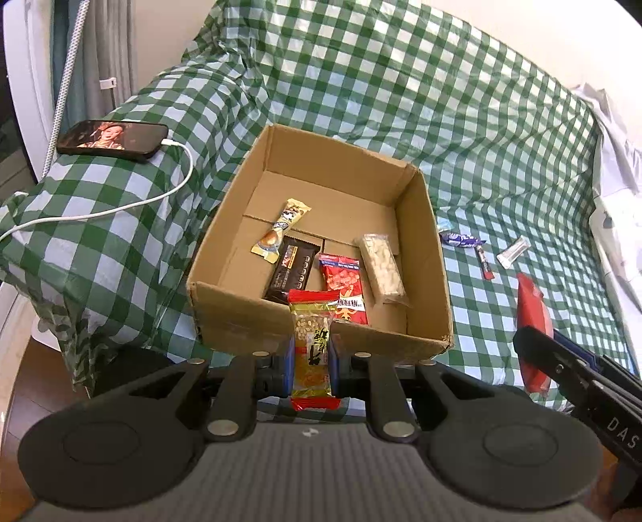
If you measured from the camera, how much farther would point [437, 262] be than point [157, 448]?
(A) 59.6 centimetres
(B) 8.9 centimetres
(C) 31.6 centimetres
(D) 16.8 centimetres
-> C
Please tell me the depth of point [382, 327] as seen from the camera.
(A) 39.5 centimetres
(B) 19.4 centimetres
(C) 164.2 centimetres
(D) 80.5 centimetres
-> A
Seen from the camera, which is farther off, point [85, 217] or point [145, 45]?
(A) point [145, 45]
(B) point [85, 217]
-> A
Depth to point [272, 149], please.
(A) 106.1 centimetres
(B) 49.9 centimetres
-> B
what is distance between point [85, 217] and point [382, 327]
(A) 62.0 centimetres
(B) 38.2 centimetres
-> B
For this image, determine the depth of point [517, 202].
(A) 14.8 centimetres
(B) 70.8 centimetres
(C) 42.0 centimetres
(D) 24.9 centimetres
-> B
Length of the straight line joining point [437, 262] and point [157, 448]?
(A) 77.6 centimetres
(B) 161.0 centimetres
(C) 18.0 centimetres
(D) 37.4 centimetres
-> D
